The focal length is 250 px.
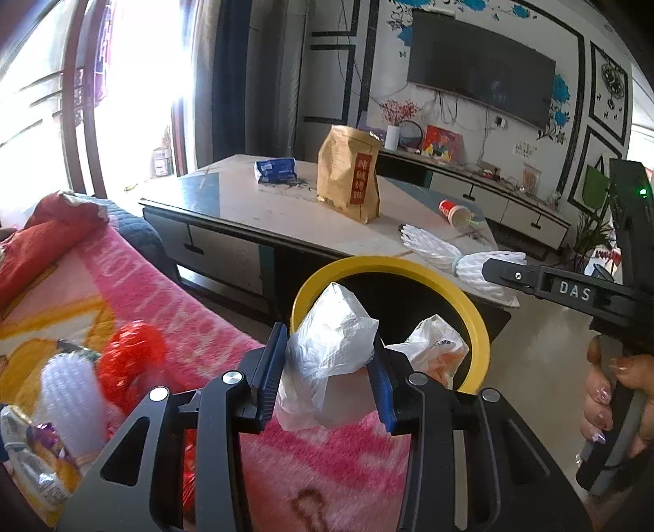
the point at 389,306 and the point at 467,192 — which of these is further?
the point at 467,192

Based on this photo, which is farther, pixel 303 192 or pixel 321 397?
pixel 303 192

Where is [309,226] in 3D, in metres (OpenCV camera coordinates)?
(-0.042, -0.111, 0.652)

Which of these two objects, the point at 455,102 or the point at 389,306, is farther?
the point at 455,102

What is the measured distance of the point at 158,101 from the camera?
5.475 ft

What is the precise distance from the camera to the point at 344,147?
24.09 inches

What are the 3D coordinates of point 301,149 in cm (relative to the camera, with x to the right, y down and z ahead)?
(-23.0, -112.1, 216.3)

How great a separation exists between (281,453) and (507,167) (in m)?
2.37

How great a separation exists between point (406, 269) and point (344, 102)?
6.886 ft

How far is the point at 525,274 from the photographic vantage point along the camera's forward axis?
0.13 metres

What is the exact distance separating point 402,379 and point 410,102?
7.247 ft

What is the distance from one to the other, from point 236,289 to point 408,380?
831 millimetres

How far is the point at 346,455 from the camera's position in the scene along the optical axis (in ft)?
0.44

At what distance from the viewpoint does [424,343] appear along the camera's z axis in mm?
113

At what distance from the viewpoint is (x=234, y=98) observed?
1.48m

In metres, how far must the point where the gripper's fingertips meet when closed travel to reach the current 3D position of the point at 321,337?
0.03

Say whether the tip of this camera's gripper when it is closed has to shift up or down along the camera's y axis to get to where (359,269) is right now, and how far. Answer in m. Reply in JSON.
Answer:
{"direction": "up", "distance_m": 0.034}

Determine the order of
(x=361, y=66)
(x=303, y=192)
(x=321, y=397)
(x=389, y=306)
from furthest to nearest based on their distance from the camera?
(x=361, y=66)
(x=303, y=192)
(x=389, y=306)
(x=321, y=397)

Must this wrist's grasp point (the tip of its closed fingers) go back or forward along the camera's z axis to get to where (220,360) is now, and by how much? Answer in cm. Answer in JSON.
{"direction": "forward", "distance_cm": 5.5}

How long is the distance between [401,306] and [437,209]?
0.58 m

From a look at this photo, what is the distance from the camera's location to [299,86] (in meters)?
1.68

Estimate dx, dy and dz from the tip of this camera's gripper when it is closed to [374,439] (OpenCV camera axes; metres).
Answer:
(0.035, 0.085, 0.015)

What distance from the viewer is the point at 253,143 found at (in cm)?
189.0

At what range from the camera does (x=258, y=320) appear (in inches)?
35.79

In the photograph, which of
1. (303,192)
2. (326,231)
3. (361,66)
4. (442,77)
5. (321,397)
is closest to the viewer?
(321,397)

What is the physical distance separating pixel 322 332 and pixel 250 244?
61.0 centimetres

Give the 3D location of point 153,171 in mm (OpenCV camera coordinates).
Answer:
(-2019, -1139, 2276)
